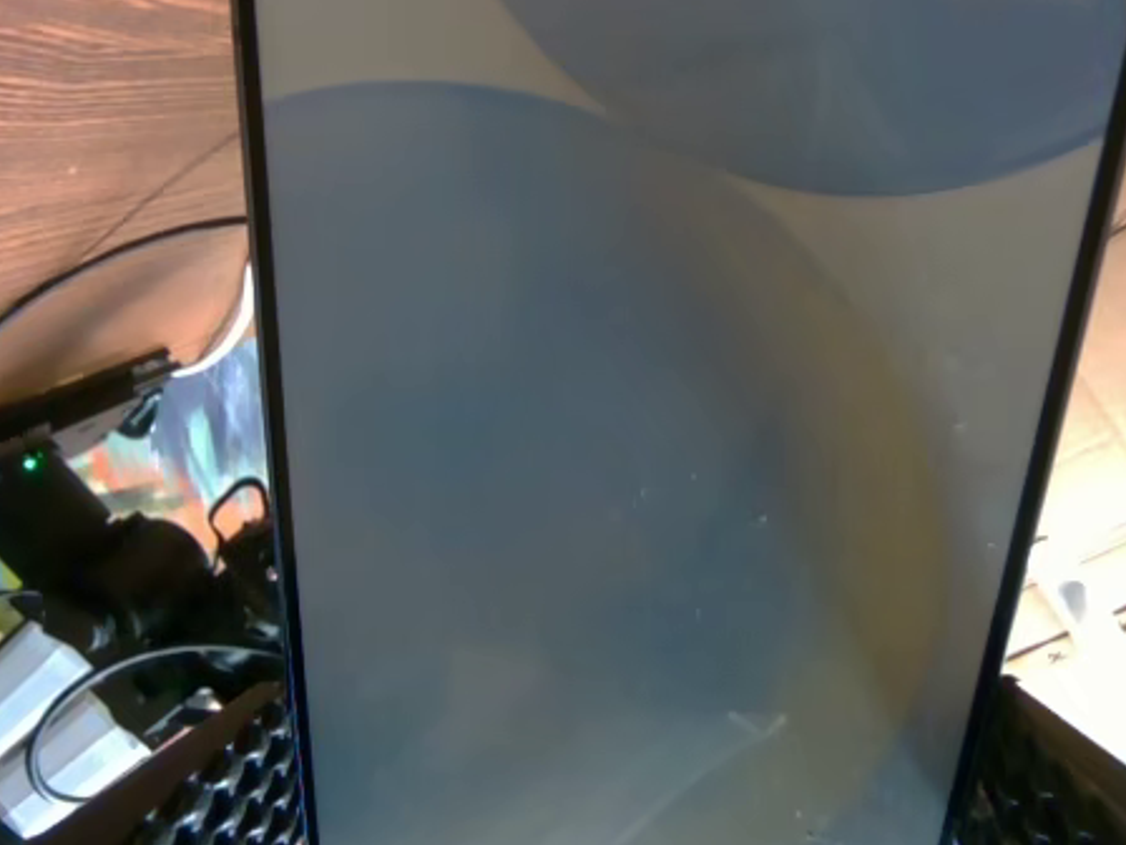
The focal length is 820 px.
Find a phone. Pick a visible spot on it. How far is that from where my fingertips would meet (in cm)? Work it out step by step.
Where the fingertips would meet: pixel (599, 728), depth: about 9.5 cm
Phone: pixel (682, 225), depth: about 7.4 cm
Forward = object depth - fingertip depth = 7.4 - 9.5 = -2.1 cm
Right of the fingertips: about 0.8 cm
Down from the fingertips: about -5.3 cm
Distance = sqrt(forward^2 + right^2 + down^2) = sqrt((-2.1)^2 + 0.8^2 + (-5.3)^2) = 5.8 cm
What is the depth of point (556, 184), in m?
0.074
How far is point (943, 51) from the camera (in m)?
0.068
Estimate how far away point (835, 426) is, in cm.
7.9
